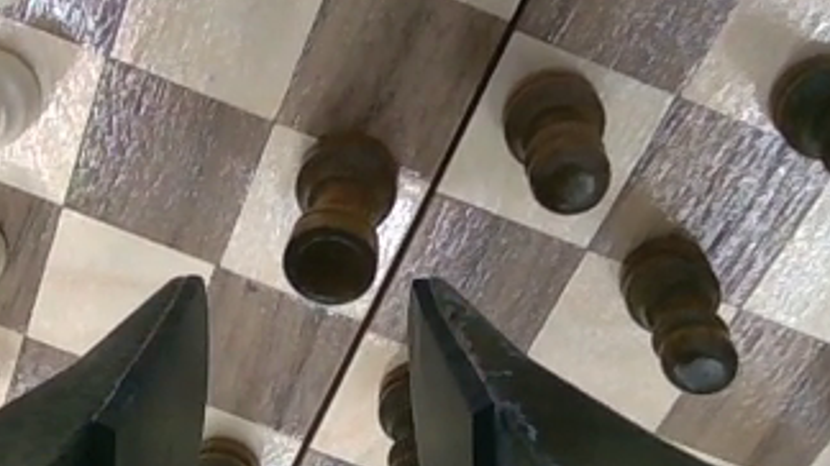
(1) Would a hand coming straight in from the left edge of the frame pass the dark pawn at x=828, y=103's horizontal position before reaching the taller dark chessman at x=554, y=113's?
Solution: no
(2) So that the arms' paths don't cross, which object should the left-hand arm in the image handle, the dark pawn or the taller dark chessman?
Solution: the taller dark chessman
